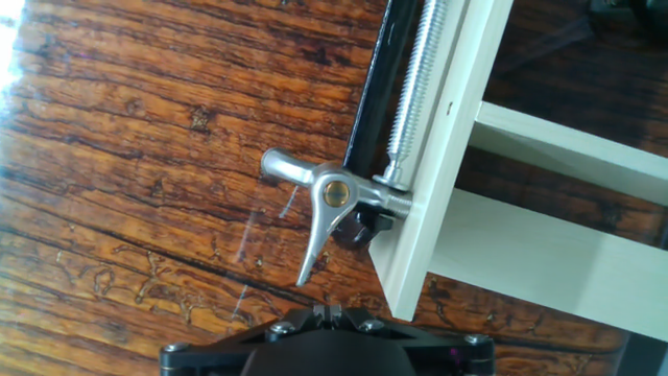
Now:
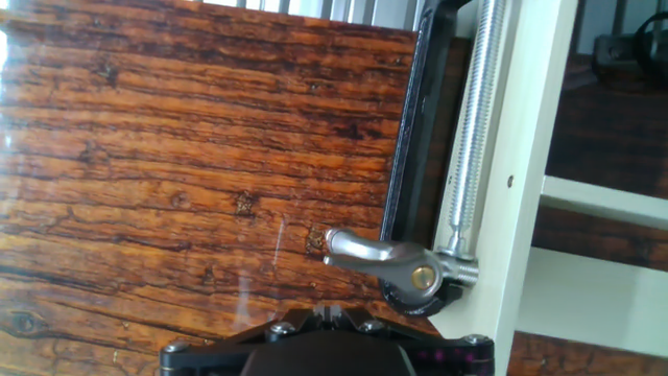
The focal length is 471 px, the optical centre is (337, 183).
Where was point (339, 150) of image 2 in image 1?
[304, 74]
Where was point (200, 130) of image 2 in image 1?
[162, 35]
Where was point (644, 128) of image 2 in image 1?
[633, 88]
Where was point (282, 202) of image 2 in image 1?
[239, 121]
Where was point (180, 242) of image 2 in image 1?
[131, 150]
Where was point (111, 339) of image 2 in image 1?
[56, 240]
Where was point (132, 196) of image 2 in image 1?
[87, 98]
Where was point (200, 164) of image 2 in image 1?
[159, 72]
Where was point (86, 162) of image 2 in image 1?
[44, 57]
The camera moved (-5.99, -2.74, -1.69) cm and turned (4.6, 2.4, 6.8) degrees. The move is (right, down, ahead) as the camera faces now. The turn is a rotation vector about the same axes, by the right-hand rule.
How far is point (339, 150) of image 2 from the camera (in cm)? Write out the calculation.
In image 1: (304, 74)
Lens distortion: small
Corrected for the turn = (304, 74) rotated by (-4.6, -2.4, -6.8) degrees = (274, 118)
Parallax in x = 274 - 339 = -65 px
Pixels from centre = 274 - 337 = -63 px
Depth = (focal length * move right - pixels from centre * move ahead) / parallax = (471 * (-5.99) - (-63) * (-1.69)) / (-65) = (-2821.29 - 106.47) / (-65) = -2927.76 / (-65) = 45.0 cm
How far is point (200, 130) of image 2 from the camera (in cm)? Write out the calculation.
In image 1: (162, 35)
Lens distortion: small
Corrected for the turn = (162, 35) rotated by (-4.6, -2.4, -6.8) degrees = (129, 96)
Parallax in x = 129 - 200 = -71 px
Pixels from centre = 129 - 337 = -208 px
Depth = (focal length * move right - pixels from centre * move ahead) / parallax = (471 * (-5.99) - (-208) * (-1.69)) / (-71) = (-2821.29 - 351.52) / (-71) = -3172.81 / (-71) = 44.7 cm
